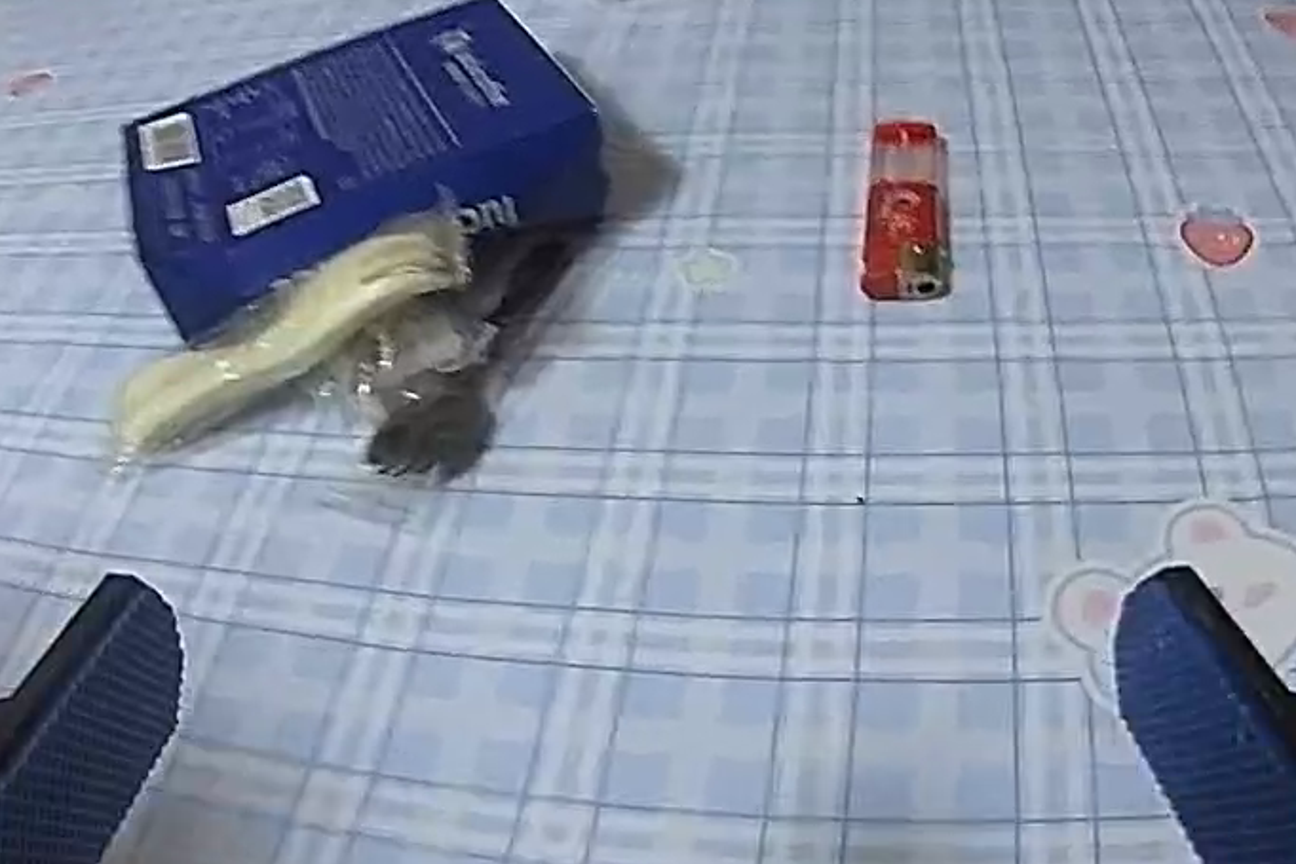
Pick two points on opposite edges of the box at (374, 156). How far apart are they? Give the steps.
True size ≈ 15.1 cm
Opposite edges: (133, 230), (582, 93)
Size in the image = sqrt((582 - 133)^2 + (230 - 93)^2) = 469 px
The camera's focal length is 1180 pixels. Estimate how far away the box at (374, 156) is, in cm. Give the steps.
Depth = focal length * true size / size in the image = 1180 * 15.1 / 469 = 38.0 cm
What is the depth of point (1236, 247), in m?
0.333
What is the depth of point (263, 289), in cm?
32.8
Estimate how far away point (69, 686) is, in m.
0.087
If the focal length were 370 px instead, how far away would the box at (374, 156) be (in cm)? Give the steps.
Depth = focal length * true size / size in the image = 370 * 15.1 / 469 = 11.9 cm
